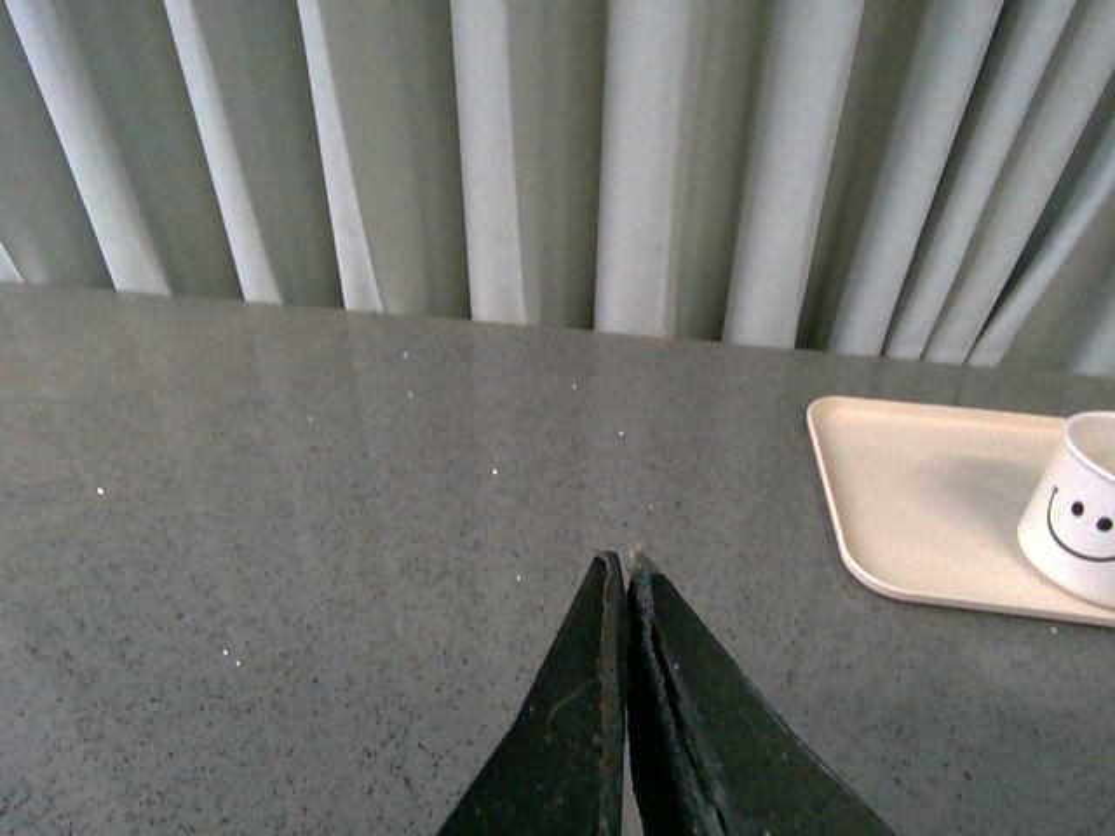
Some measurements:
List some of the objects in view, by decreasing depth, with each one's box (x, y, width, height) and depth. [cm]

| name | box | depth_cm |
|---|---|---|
| beige tray | [808, 397, 307, 230] | 48.0 |
| white smiley face cup | [1017, 413, 98, 195] | 40.0 |

